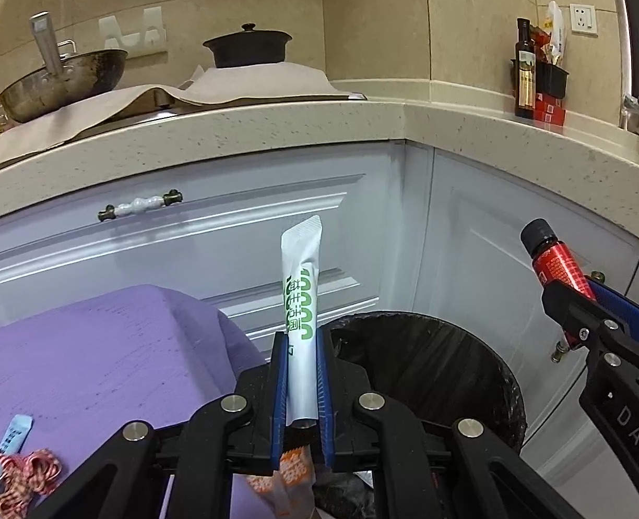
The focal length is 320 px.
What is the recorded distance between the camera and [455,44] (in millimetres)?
512

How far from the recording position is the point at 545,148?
25.2cm

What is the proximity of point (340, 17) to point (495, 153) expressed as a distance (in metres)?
0.727

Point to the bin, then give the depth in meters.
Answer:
[432,359], 0.384 meters

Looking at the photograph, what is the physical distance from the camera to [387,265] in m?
0.620

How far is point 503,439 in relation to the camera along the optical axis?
0.816 ft

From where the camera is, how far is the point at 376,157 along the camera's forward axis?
49.0 centimetres

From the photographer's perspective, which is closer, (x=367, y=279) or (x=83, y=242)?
(x=83, y=242)

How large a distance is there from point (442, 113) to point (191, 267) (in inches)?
16.66

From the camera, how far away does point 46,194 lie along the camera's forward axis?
0.972 ft

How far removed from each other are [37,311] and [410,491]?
0.576 m

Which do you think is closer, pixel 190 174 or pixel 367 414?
pixel 367 414

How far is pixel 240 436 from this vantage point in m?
0.066

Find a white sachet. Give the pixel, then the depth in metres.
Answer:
(303,322), 0.123 metres

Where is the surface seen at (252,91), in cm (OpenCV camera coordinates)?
(-10.2, -26.6, 44.7)

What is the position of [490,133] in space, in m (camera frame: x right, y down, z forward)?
(0.202, -0.147, 0.317)

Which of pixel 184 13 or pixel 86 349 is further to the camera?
pixel 184 13

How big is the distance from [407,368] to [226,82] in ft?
1.752

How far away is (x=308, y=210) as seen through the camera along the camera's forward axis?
492 mm
